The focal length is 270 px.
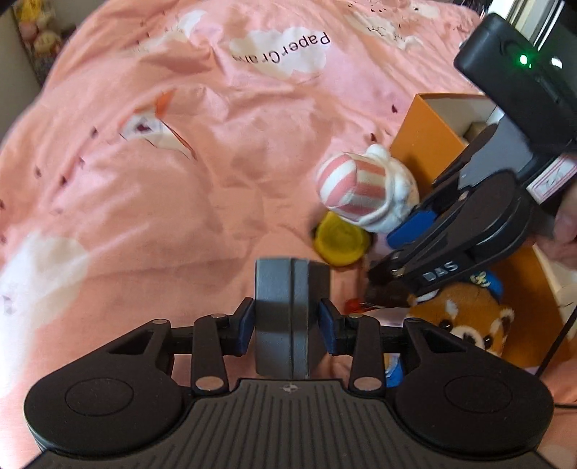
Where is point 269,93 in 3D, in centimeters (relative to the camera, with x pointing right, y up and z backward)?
(-2.5, 19.7, -32.5)

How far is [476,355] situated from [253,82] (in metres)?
0.393

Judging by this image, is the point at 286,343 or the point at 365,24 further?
the point at 365,24

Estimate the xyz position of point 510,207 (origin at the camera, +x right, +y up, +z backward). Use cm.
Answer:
(9.4, 1.4, -8.6)

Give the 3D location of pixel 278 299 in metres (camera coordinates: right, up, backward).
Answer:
(-0.005, -0.030, -0.136)

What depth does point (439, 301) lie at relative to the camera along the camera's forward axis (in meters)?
0.148

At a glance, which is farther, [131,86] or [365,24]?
[365,24]

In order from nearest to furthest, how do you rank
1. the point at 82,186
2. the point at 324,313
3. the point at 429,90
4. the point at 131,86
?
the point at 324,313 < the point at 82,186 < the point at 131,86 < the point at 429,90

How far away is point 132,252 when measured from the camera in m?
0.155

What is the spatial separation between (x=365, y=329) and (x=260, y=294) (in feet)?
0.209

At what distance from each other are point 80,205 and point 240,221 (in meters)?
0.148

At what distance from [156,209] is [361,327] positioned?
6.47 inches

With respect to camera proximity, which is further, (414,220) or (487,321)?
(414,220)

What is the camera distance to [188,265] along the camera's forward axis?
184 mm

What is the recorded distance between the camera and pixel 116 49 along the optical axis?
37.0cm

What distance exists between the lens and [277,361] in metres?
0.128

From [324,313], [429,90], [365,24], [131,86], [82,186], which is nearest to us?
[324,313]

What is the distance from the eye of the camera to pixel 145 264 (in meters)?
0.158

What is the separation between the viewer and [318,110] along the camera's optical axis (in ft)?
1.092

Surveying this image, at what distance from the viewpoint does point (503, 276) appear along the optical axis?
0.624 feet

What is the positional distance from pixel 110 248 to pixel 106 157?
0.371ft

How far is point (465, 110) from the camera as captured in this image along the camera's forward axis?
278mm

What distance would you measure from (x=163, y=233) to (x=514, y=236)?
0.683 ft
